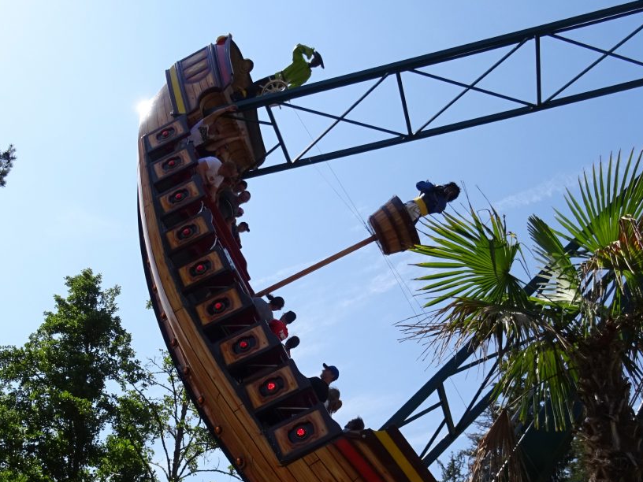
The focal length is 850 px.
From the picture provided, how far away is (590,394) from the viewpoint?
4.42m

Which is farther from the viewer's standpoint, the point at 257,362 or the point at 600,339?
the point at 257,362

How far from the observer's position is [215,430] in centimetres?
850

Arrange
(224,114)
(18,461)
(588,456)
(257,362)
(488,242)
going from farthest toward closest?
(18,461) → (224,114) → (257,362) → (488,242) → (588,456)

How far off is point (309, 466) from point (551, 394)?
341 cm

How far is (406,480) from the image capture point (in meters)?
7.72

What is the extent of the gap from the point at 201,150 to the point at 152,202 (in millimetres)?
1134

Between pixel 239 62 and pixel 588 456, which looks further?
pixel 239 62

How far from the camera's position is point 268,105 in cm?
1056

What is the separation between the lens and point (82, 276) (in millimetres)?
17777

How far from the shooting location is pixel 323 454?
780 centimetres

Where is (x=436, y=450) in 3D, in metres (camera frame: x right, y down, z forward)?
(1.07, 1.96, 7.95)

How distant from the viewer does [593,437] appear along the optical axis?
14.1 ft

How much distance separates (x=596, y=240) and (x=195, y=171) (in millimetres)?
6174

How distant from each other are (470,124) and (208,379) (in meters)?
4.22

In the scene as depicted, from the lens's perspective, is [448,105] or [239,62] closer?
[448,105]

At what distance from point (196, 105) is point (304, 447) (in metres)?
4.99

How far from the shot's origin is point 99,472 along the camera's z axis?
15.1 m

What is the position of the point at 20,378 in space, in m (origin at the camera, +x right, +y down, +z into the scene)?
(-5.61, 2.57, 15.79)

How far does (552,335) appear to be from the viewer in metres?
4.67

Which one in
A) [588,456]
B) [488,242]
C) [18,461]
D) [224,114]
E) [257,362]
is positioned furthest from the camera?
[18,461]

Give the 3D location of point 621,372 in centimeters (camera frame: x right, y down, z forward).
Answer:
(158, 69, 448)

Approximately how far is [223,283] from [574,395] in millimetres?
4607
